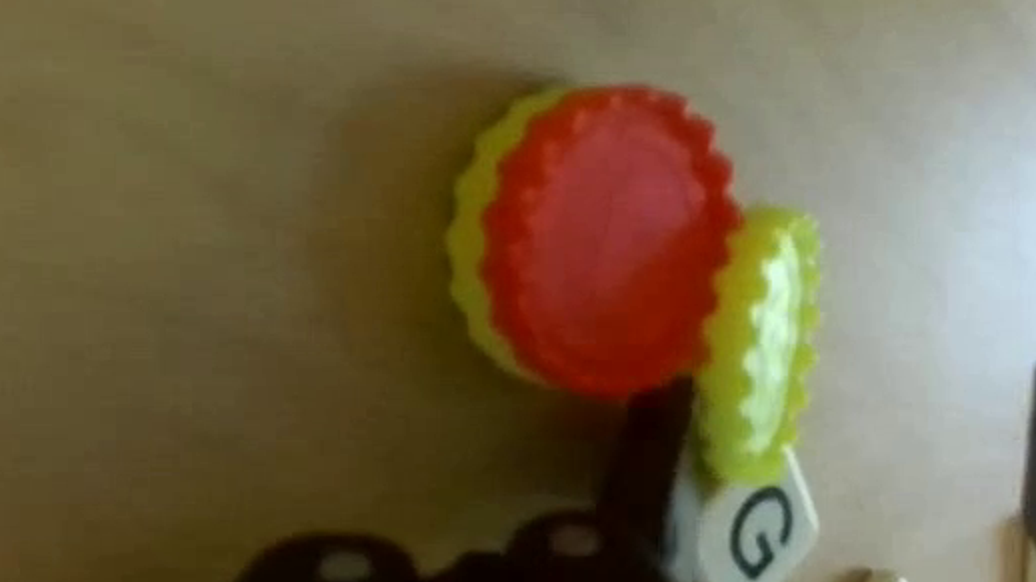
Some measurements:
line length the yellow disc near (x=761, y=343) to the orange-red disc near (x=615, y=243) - 0.02 metres
